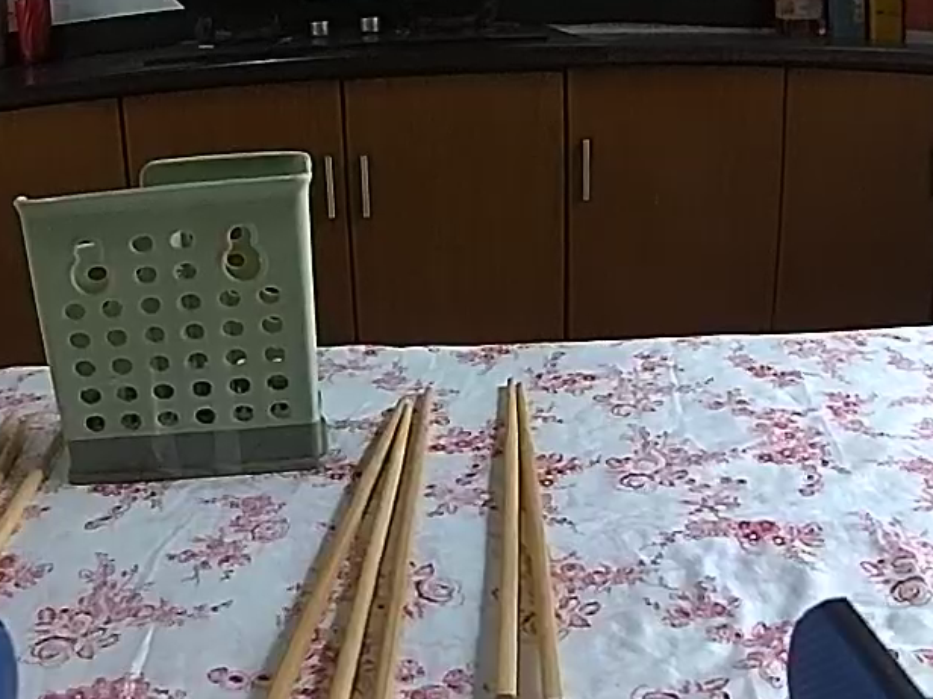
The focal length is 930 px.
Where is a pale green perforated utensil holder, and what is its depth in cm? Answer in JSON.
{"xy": [179, 303], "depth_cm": 40.4}
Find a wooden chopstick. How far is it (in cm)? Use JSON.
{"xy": [373, 459], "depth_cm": 43.5}
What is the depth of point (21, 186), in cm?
150.2
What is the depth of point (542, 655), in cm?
29.8
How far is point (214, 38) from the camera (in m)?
1.705
